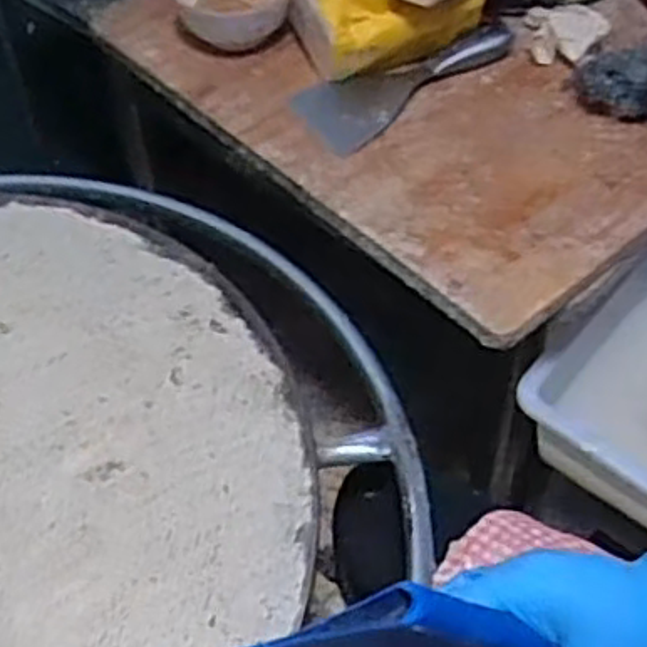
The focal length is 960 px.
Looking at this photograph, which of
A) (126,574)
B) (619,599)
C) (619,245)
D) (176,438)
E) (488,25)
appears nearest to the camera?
(619,599)

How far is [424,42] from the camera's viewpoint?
0.883 meters

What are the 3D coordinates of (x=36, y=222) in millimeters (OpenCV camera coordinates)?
(-235, -83, 780)

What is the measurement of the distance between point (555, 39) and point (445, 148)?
169mm

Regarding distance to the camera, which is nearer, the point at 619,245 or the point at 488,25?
the point at 619,245

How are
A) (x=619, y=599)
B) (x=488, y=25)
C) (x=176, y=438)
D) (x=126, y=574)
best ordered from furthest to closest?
(x=488, y=25) > (x=176, y=438) > (x=126, y=574) > (x=619, y=599)

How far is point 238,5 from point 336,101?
13.8 centimetres

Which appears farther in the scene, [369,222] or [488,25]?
[488,25]

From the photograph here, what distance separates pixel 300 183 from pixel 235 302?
0.165m

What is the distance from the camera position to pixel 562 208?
0.787m

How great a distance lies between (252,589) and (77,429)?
0.554 feet

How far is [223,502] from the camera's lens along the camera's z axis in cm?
60.9

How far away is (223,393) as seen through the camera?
0.662 m

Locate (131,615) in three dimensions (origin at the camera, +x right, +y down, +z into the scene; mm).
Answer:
(-114, 173, 565)

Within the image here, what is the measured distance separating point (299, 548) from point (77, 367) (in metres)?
0.213

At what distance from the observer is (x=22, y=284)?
2.423 ft

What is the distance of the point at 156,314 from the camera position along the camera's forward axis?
712 millimetres

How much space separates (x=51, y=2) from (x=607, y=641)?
0.931 m

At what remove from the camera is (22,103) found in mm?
1246

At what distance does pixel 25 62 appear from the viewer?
1.231 meters

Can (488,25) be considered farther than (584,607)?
Yes

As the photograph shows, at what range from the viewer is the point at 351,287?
1223mm

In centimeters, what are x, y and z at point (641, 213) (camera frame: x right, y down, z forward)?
(25.5, -8.8, 77.8)
